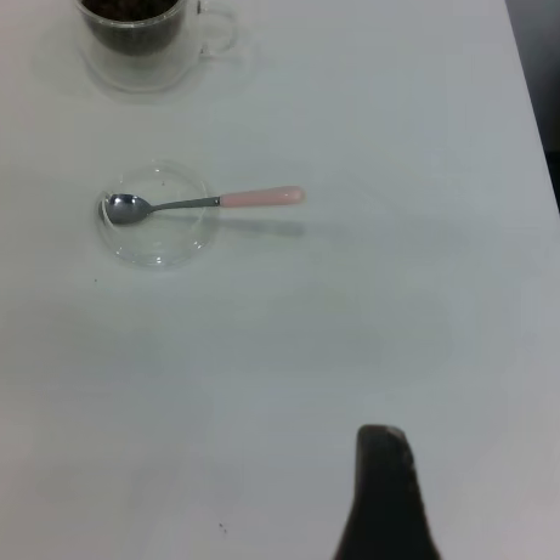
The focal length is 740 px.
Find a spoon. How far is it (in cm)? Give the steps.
Position in the image: (124, 208)
Edge pixels: (102, 209), (302, 201)
Apparent size = sqrt((302 - 102)**2 + (209 - 201)**2) = 200 px
Physical size ~ 14.3 cm
Depth = focal length * physical size / apparent size = 740 * 14.3 / 200 = 52.9 cm
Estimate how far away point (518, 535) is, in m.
0.44
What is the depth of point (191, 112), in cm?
57.7
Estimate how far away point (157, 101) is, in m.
0.58
